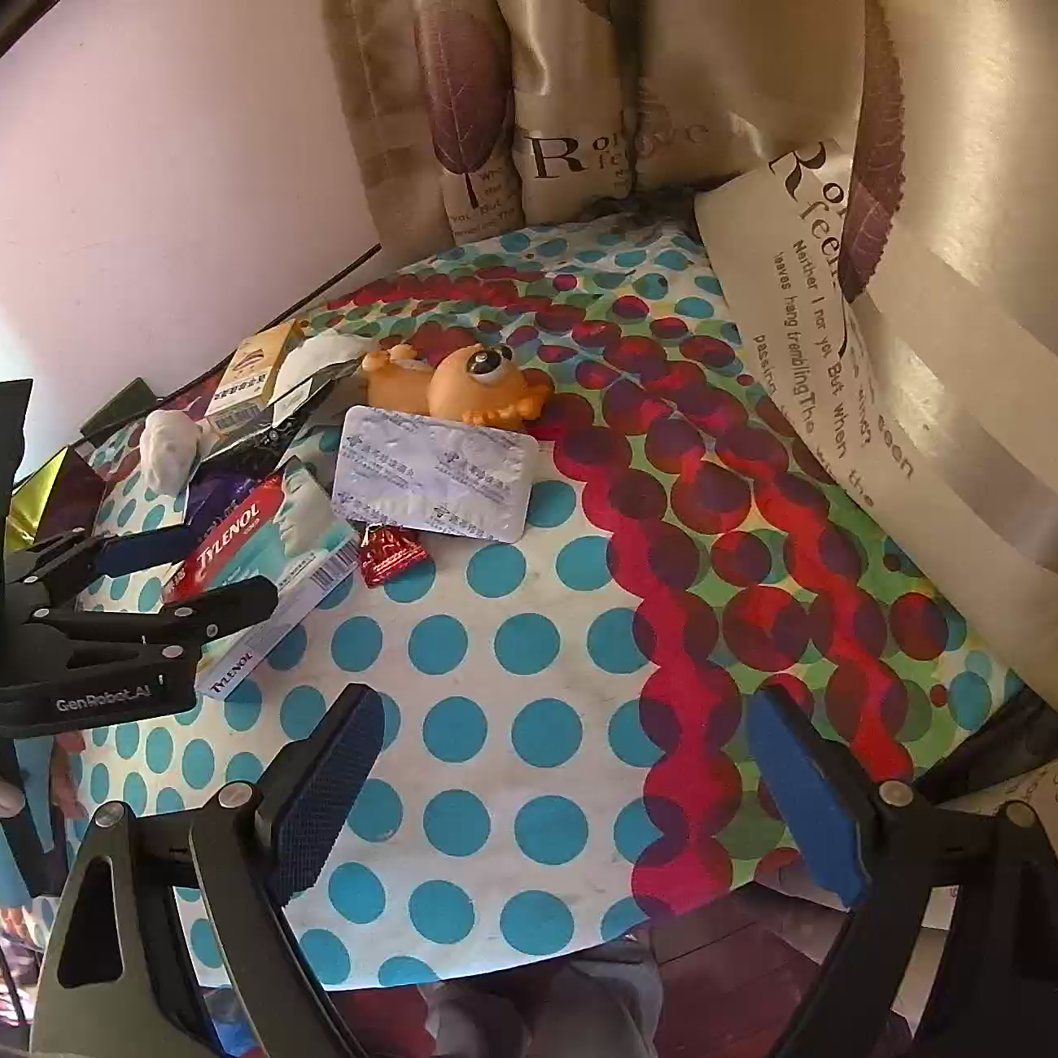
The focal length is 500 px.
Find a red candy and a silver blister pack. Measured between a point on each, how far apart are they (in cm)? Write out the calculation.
Red candy: pixel (388, 558), depth ≈ 19.6 cm
Silver blister pack: pixel (433, 477), depth ≈ 18.9 cm
Offset across the image ≈ 3.8 cm
Depth offset = 19.6 - 18.9 = 0.7 cm
Distance = sqrt(offset across the image^2 + depth offset^2) = sqrt(3.8^2 + 0.7^2) = 3.9 cm
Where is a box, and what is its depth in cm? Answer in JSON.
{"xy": [266, 554], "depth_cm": 19.2}
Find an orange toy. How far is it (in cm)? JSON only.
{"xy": [453, 387], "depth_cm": 19.6}
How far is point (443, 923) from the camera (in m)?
0.131
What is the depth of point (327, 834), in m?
0.076
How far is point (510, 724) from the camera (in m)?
0.166
